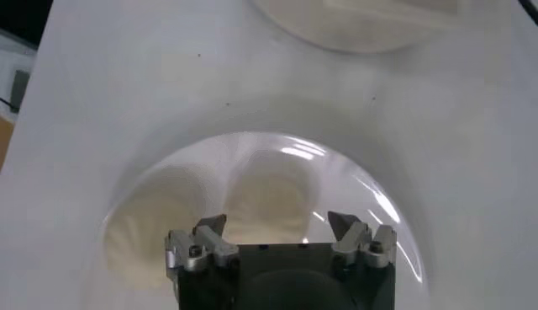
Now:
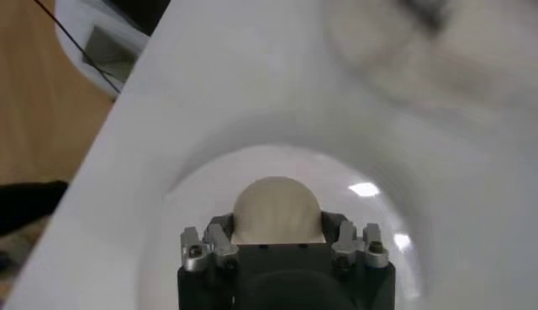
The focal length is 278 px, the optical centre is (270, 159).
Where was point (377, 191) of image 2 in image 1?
[344, 160]
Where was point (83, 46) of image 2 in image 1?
[9, 96]
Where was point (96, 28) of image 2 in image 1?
[17, 72]
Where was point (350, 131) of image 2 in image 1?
[298, 102]
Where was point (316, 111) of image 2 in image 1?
[255, 89]
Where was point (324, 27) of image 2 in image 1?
out of view
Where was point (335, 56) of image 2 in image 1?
[261, 23]
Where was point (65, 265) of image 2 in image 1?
out of view
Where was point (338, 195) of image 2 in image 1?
[302, 177]
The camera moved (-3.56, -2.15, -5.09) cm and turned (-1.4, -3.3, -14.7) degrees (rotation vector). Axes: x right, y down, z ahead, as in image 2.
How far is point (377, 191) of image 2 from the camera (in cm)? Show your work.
In image 1: (344, 160)
Lens distortion: small
Corrected for the turn = (344, 160) rotated by (1.4, 3.3, 14.7) degrees = (359, 174)
Disparity in x = 359 - 377 = -18 px
Pixels from centre = 359 - 270 = 89 px
Depth = (focal length * move right - pixels from centre * move ahead) / disparity = (278 * (-3.56) - 89 * (-5.09)) / (-18) = (-989.68 - (-453.01)) / (-18) = -536.67 / (-18) = 29.8 cm
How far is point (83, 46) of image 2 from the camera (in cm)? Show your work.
In image 1: (9, 96)
Lens distortion: small
Corrected for the turn = (9, 96) rotated by (1.4, 3.3, 14.7) degrees = (59, 32)
Disparity in x = 59 - 83 = -24 px
Pixels from centre = 59 - 270 = -211 px
Depth = (focal length * move right - pixels from centre * move ahead) / disparity = (278 * (-3.56) - (-211) * (-5.09)) / (-24) = (-989.68 - 1073.99) / (-24) = -2063.67 / (-24) = 86.0 cm
